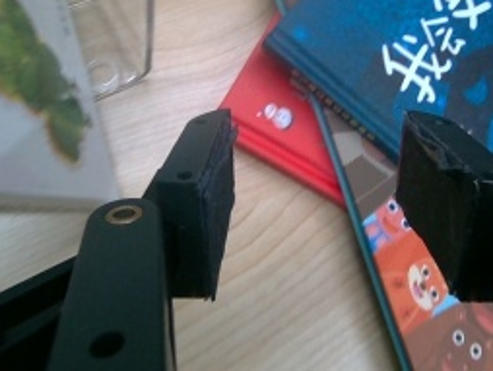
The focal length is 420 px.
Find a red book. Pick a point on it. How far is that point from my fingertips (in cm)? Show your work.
Where the fingertips would meet: pixel (312, 145), depth ≈ 11.2 cm
Red book: pixel (292, 133), depth ≈ 19.3 cm
Forward = object depth - fingertip depth = 19.3 - 11.2 = 8.1 cm
Right of the fingertips ≈ -0.2 cm
Down from the fingertips ≈ -0.4 cm
Total distance = √(forward² + right² + down²) = √(8.1² + (-0.2)² + (-0.4)²) = 8.1 cm
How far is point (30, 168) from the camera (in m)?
0.109
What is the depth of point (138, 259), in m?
0.062
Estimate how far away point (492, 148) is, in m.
0.199
